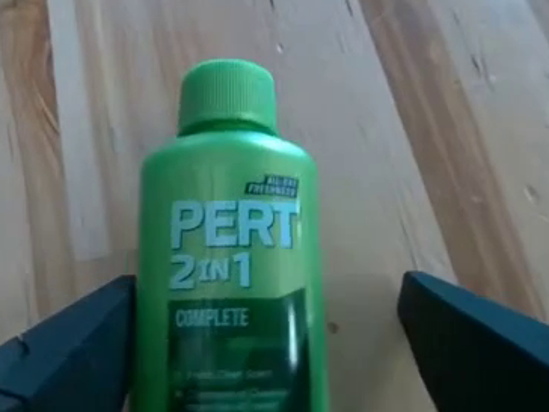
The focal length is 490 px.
**what side of the gripper is the bright green mini bottle on, horizontally speaking, in this image?
1. left
2. right**
1

**Does the gripper lie to the left of the cap at 226,85?
1. No
2. Yes**
1

**If the gripper has to reach the cap at 226,85, which way should it move vertically in the image, up or down?
1. down
2. up**
2

